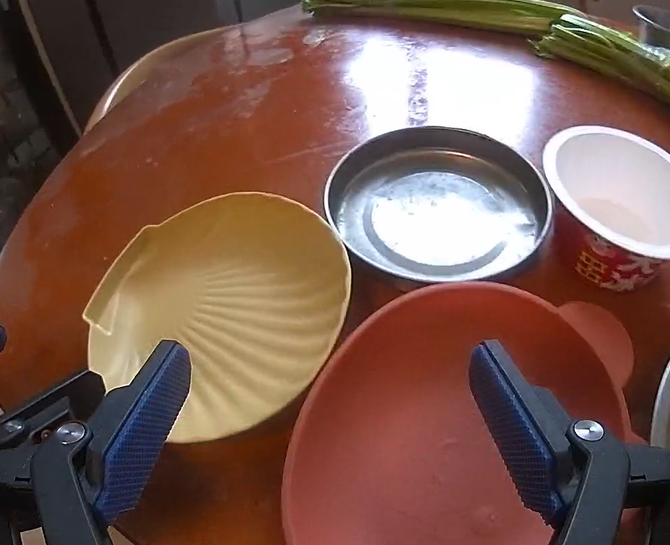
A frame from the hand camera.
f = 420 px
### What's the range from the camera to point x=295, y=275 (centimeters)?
about 22.5cm

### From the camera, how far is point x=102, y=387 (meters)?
about 0.148m

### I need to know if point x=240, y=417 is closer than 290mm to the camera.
yes

